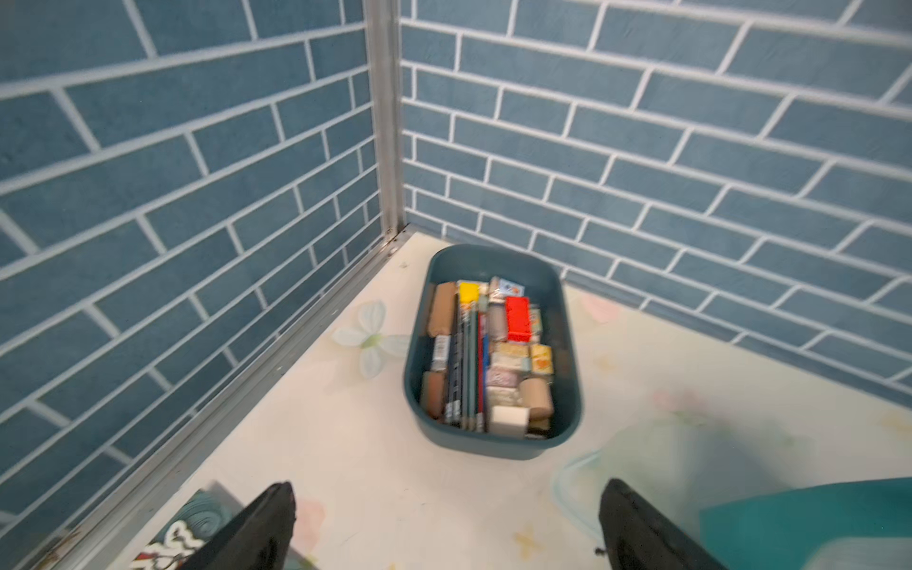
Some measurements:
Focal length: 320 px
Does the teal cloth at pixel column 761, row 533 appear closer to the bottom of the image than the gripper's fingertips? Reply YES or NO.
YES
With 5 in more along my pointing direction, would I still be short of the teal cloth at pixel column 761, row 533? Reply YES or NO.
NO
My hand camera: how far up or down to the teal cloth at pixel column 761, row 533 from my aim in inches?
5.9 down
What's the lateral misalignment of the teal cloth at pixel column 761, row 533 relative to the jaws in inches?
8.9 right
